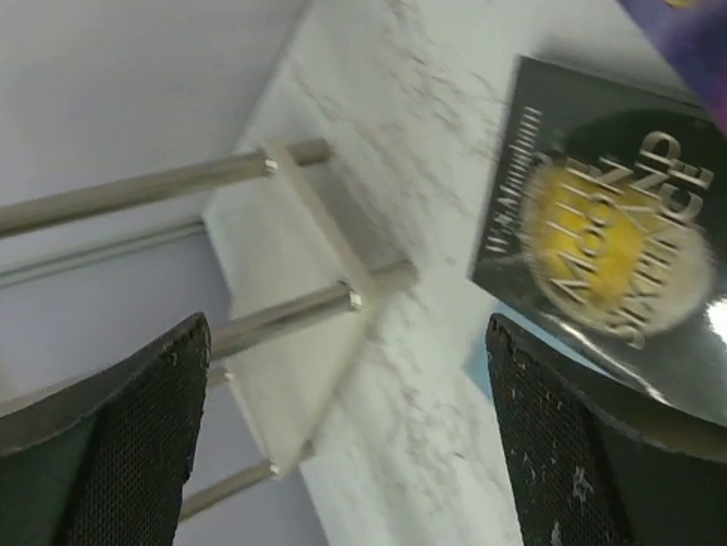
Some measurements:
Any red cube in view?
no

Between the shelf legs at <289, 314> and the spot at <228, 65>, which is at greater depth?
spot at <228, 65>

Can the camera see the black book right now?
yes

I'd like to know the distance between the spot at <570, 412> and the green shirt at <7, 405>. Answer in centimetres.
no green shirt visible

